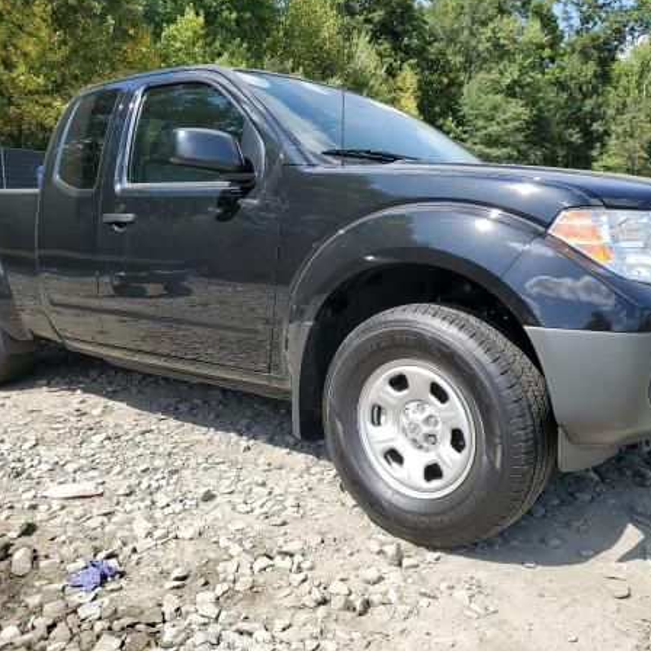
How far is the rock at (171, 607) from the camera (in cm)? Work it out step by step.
Edge pixels: (169, 593), (171, 620)
Physical size ≈ 8.9 cm
Size in the image = √((171 − 169)² + (620 − 593)²) = 27 px
Focal length ≈ 740 px
Depth = focal length × physical size / size in the image = 740 × 8.9 / 27 = 243.9 cm
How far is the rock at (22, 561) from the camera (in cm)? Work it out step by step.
Edge pixels: (23, 546), (23, 576)
Physical size ≈ 10.7 cm
Size in the image = 576 − 546 = 30 px
Depth = focal length × physical size / size in the image = 740 × 10.7 / 30 = 263.9 cm
